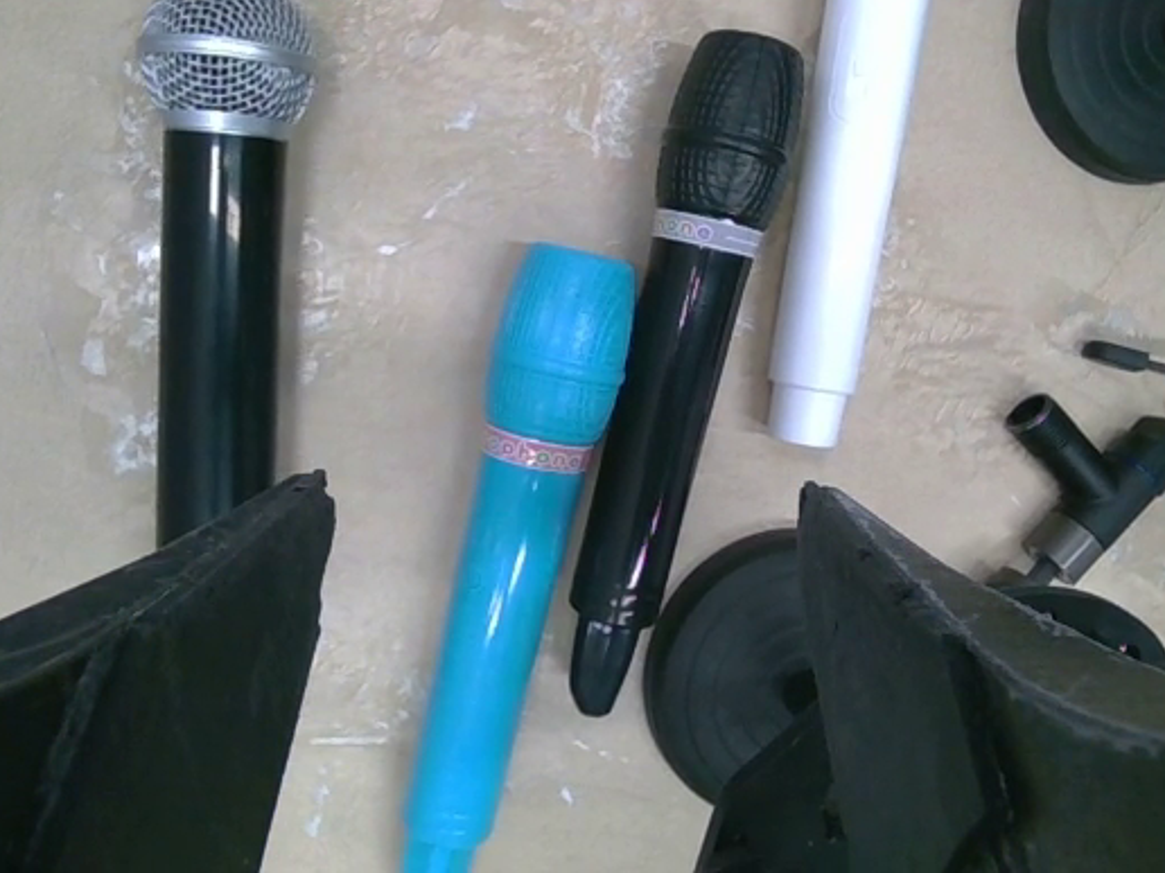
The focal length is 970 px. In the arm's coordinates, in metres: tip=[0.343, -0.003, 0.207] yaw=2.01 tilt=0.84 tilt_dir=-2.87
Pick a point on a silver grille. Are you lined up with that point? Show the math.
Silver grille: at (226, 59)
Where the gripper would land if lowered vertically: (486, 406)
Gap right in the picture ≈ -0.075 m
Gap up in the picture ≈ 0.101 m
Picture right, in the arm's axes = (cos(yaw), sin(yaw)) = (cos(2.01), sin(2.01)) = (-0.425, 0.905)
Picture up, in the arm's axes = (-sin(yaw), cos(yaw)) = (-0.905, -0.425)
Move = gap right × picture right + gap up × picture up = -0.075 × (-0.425, 0.905) + 0.101 × (-0.905, -0.425) = (-0.060, -0.111) m
Target = tip + move = (0.343, -0.003) + (-0.060, -0.111) = (0.283, -0.114) m
Length of the move = √((-0.060)² + (-0.111)²) = 0.126 m
Lined up (within 0.02 m)? 0.126 ≥ 0.02, so no
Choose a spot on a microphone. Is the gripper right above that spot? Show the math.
Microphone: at (739, 95)
Where the gripper would land if lowered vertically: (486, 406)
Gap right in the picture ≈ 0.078 m
Gap up in the picture ≈ 0.099 m
Picture right, in the arm's axes = (cos(yaw), sin(yaw)) = (cos(2.01), sin(2.01)) = (-0.425, 0.905)
Picture up, in the arm's axes = (-sin(yaw), cos(yaw)) = (-0.905, -0.425)
Move = gap right × picture right + gap up × picture up = 0.078 × (-0.425, 0.905) + 0.099 × (-0.905, -0.425) = (-0.123, 0.029) m
Target = tip + move = (0.343, -0.003) + (-0.123, 0.029) = (0.220, 0.026) m
Length of the move = √((-0.123)² + 0.029²) = 0.126 m
Lined up (within 0.02 m)? 0.126 ≥ 0.02, so no
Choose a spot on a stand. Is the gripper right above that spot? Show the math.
Stand: at (1157, 5)
Where the gripper would land if lowered vertically: (486, 406)
Gap right in the picture ≈ 0.253 m
Gap up in the picture ≈ 0.151 m
Picture right, in the arm's axes = (cos(yaw), sin(yaw)) = (cos(2.01), sin(2.01)) = (-0.425, 0.905)
Picture up, in the arm's axes = (-sin(yaw), cos(yaw)) = (-0.905, -0.425)
Move = gap right × picture right + gap up × picture up = 0.253 × (-0.425, 0.905) + 0.151 × (-0.905, -0.425) = (-0.244, 0.165) m
Target = tip + move = (0.343, -0.003) + (-0.244, 0.165) = (0.099, 0.162) m
Length of the move = √((-0.244)² + 0.165²) = 0.295 m
Lined up (within 0.02 m)? 0.295 ≥ 0.02, so no
